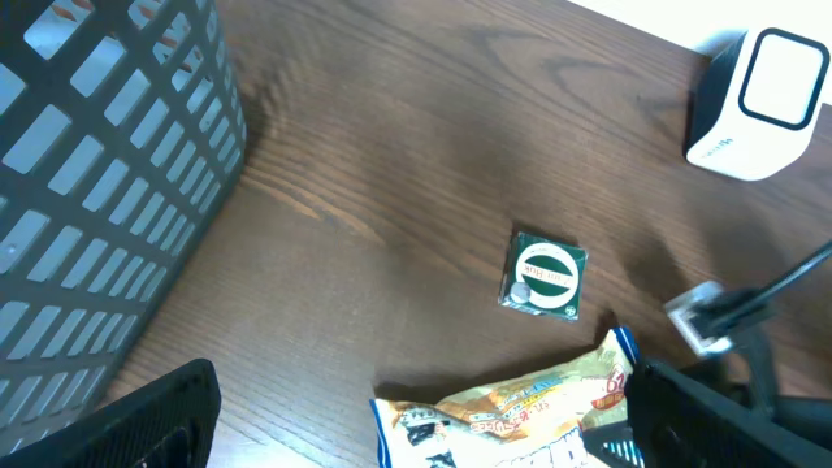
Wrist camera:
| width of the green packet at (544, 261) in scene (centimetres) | 6.5 |
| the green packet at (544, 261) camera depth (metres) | 0.360 |
